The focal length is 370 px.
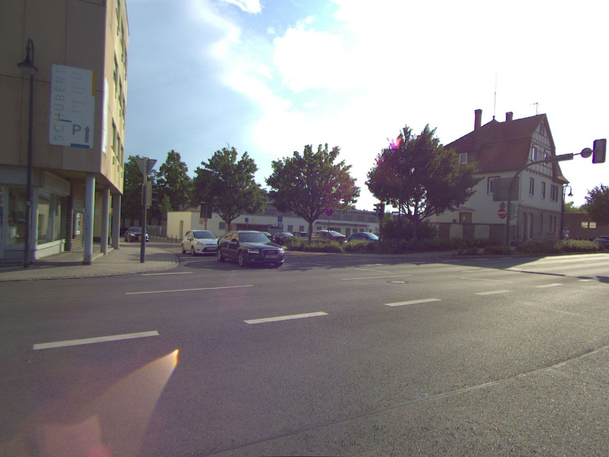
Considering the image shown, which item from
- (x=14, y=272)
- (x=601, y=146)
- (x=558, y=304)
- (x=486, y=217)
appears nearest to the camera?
(x=558, y=304)

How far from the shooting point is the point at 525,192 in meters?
33.4

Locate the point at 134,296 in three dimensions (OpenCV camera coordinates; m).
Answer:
(-3.60, 1.37, 7.92)

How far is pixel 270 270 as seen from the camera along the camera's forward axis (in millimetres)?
12449

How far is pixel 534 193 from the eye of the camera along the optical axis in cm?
3490

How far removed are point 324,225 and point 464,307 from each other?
51886 mm

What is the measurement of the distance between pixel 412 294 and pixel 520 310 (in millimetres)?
2172

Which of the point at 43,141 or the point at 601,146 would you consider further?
the point at 601,146

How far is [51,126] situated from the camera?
12.2 m

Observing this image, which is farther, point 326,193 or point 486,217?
point 486,217

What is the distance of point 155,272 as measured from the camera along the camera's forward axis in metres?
11.8

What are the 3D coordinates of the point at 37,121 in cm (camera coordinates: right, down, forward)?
(-859, -330, 1205)

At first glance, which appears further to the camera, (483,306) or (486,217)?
(486,217)

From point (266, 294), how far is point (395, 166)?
21074 millimetres

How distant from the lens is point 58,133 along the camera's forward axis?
12269 millimetres

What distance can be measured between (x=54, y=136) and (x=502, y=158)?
3354 cm

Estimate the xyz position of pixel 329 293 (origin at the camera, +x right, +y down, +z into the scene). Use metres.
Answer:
(0.55, 1.39, 8.42)

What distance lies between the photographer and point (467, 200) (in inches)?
1406

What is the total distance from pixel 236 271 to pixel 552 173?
3699 centimetres

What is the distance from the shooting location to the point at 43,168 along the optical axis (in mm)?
13308

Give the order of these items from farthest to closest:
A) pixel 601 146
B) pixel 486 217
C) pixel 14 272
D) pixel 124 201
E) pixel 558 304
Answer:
pixel 124 201 → pixel 486 217 → pixel 601 146 → pixel 14 272 → pixel 558 304

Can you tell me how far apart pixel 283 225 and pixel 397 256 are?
34.8 m

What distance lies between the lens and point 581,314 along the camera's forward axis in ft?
22.0
